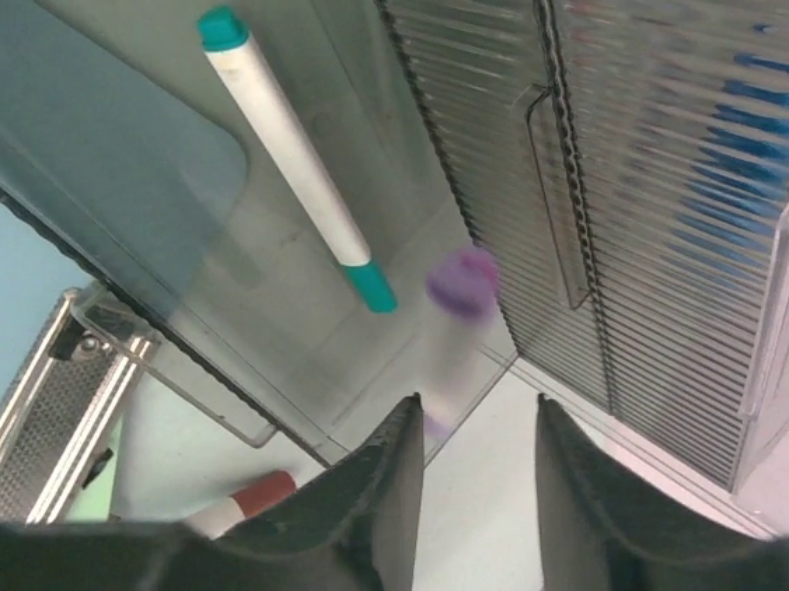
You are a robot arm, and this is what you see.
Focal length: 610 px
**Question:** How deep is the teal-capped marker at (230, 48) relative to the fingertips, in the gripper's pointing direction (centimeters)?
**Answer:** 7.4 centimeters

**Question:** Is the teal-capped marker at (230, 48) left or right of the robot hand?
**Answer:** left

